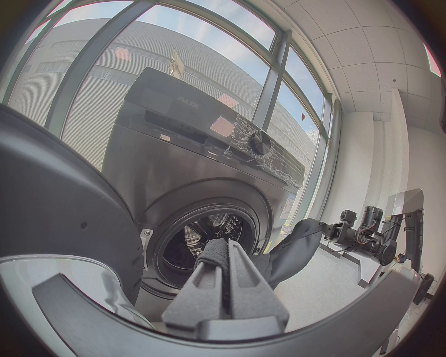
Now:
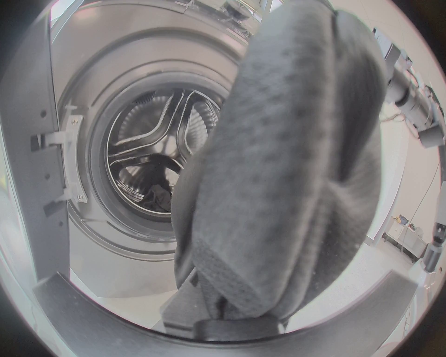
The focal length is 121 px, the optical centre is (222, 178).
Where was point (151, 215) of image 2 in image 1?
[180, 270]
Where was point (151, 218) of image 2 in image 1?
[180, 272]
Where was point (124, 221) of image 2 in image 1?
[168, 279]
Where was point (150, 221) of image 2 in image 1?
[180, 275]
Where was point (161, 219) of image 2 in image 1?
[186, 273]
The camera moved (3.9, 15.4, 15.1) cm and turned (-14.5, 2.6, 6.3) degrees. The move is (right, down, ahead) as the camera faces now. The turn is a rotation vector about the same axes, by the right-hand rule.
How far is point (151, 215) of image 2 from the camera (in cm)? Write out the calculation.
Same point in image 1: (180, 270)
Lens distortion: too large to triangulate
Estimated depth ~ 25.8 cm
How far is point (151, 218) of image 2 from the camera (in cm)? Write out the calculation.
Same point in image 1: (180, 272)
Lens distortion: too large to triangulate
Estimated depth ~ 25.3 cm
